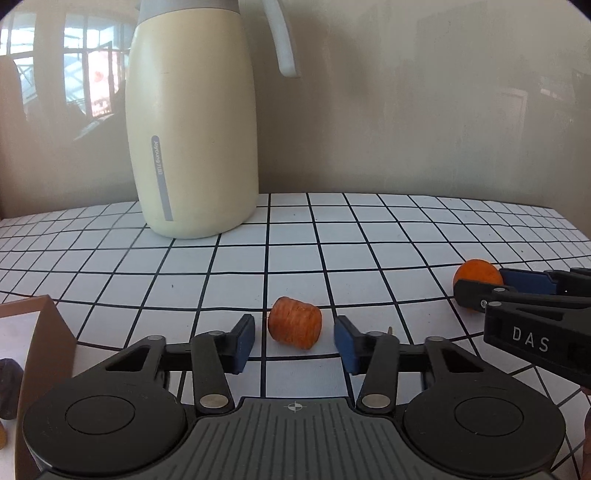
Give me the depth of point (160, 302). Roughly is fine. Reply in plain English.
The depth is 19 cm.
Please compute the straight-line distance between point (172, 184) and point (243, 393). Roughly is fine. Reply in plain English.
Estimated: 18 cm.
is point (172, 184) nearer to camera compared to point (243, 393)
No.
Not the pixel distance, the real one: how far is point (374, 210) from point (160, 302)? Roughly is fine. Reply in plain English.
25 cm
